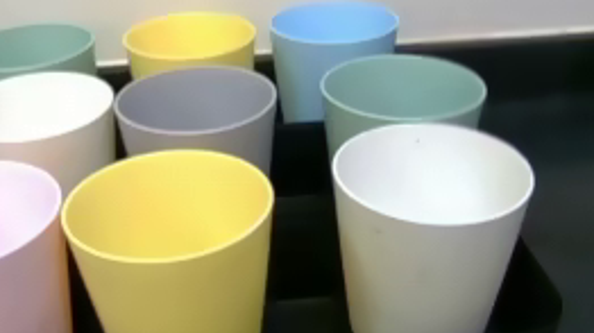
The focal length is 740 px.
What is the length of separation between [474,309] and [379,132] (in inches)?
3.01

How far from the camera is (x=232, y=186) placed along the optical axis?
0.29 metres

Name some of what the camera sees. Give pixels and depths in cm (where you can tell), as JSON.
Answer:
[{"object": "yellow cup", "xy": [168, 252]}, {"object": "white cup", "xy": [429, 229], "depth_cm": 24.4}]

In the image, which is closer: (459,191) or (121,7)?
(459,191)

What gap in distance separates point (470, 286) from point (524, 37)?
296 mm

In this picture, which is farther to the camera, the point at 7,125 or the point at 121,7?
the point at 121,7

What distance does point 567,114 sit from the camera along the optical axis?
0.52m

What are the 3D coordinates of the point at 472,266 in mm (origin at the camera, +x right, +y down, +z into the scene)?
(60, 34, 254)

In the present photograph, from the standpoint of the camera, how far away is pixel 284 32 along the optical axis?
1.412 feet

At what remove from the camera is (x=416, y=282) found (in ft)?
0.84

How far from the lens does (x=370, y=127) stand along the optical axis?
316 mm

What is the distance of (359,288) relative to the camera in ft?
0.91

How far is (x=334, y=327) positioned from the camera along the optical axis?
0.33 meters

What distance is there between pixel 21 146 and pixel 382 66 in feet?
0.57

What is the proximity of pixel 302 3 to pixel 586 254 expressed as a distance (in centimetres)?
21.2

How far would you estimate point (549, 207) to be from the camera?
41.2 centimetres

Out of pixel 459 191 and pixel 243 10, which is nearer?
pixel 459 191

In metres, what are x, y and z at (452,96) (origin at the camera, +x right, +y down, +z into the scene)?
(0.073, -0.033, 0.356)
